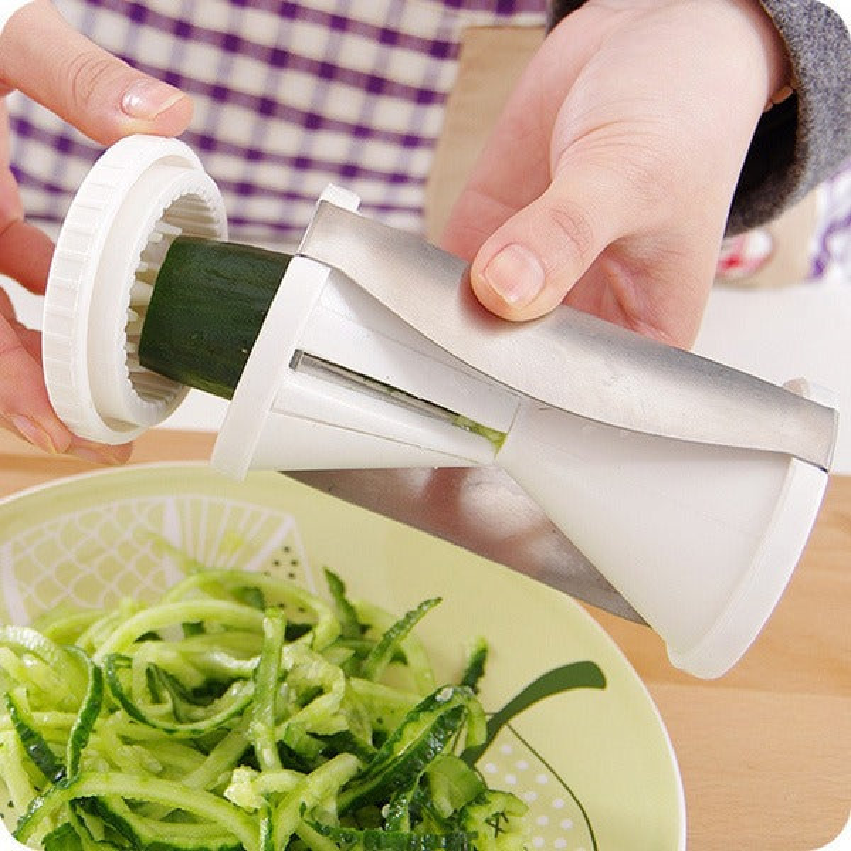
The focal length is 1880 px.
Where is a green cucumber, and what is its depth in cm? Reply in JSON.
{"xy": [209, 311], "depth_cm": 43.0}
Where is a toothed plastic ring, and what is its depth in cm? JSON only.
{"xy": [119, 284], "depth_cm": 41.7}
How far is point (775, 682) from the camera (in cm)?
54.9
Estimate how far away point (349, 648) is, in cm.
53.1
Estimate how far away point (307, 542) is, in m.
0.57
